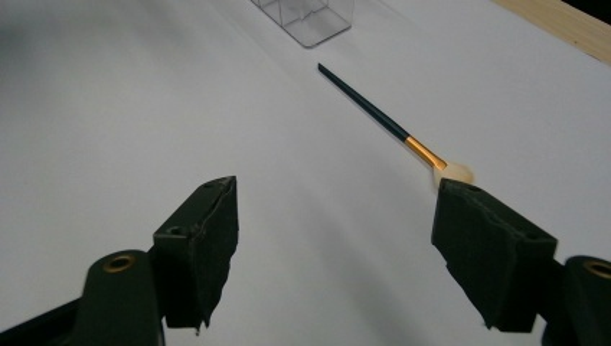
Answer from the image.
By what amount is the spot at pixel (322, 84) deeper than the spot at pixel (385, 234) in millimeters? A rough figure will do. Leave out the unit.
68
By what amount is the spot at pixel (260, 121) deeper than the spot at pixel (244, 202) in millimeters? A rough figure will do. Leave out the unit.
35
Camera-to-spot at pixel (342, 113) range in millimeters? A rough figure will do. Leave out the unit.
262
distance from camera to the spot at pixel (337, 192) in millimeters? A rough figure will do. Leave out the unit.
228
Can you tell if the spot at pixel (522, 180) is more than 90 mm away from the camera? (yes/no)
Yes
